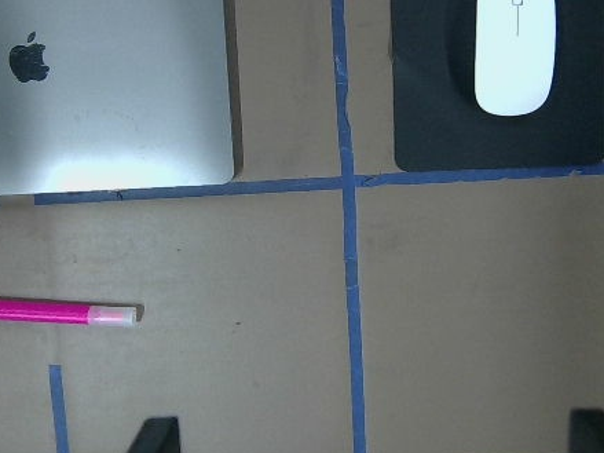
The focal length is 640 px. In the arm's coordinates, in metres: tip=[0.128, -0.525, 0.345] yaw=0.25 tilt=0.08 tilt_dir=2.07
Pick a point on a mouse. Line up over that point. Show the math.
Mouse: at (513, 37)
Where the gripper would land: (348, 252)
Gap right in the picture ≈ 0.123 m
Gap up in the picture ≈ 0.159 m
Picture right, in the arm's axes = (cos(yaw), sin(yaw)) = (cos(0.25), sin(0.25)) = (0.969, 0.247)
Picture up, in the arm's axes = (-sin(yaw), cos(yaw)) = (-0.247, 0.969)
Move = gap right × picture right + gap up × picture up = 0.123 × (0.969, 0.247) + 0.159 × (-0.247, 0.969) = (0.080, 0.184) m
Target = tip + move = (0.128, -0.525) + (0.080, 0.184) = (0.208, -0.341) m
Distance to move = √(0.080² + 0.184²) = 0.201 m
Already lined up (within 0.02 m)? 0.201 ≥ 0.02, so no
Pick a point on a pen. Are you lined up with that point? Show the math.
Pen: at (54, 314)
Where the gripper would land: (348, 252)
Gap right in the picture ≈ -0.238 m
Gap up in the picture ≈ -0.044 m
Picture right, in the arm's axes = (cos(yaw), sin(yaw)) = (cos(0.25), sin(0.25)) = (0.969, 0.247)
Picture up, in the arm's axes = (-sin(yaw), cos(yaw)) = (-0.247, 0.969)
Move = gap right × picture right + gap up × picture up = -0.238 × (0.969, 0.247) + (-0.044) × (-0.247, 0.969) = (-0.220, -0.101) m
Target = tip + move = (0.128, -0.525) + (-0.220, -0.101) = (-0.092, -0.626) m
Distance to move = √((-0.220)² + (-0.101)²) = 0.242 m
Lined up (within 0.02 m)? 0.242 ≥ 0.02, so no
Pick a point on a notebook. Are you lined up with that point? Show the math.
Notebook: at (127, 3)
Where the gripper would land: (348, 252)
Gap right in the picture ≈ -0.165 m
Gap up in the picture ≈ 0.197 m
Picture right, in the arm's axes = (cos(yaw), sin(yaw)) = (cos(0.25), sin(0.25)) = (0.969, 0.247)
Picture up, in the arm's axes = (-sin(yaw), cos(yaw)) = (-0.247, 0.969)
Move = gap right × picture right + gap up × picture up = -0.165 × (0.969, 0.247) + 0.197 × (-0.247, 0.969) = (-0.209, 0.150) m
Target = tip + move = (0.128, -0.525) + (-0.209, 0.150) = (-0.081, -0.375) m
Distance to move = √((-0.209)² + 0.150²) = 0.257 m
Lined up (within 0.02 m)? 0.257 ≥ 0.02, so no
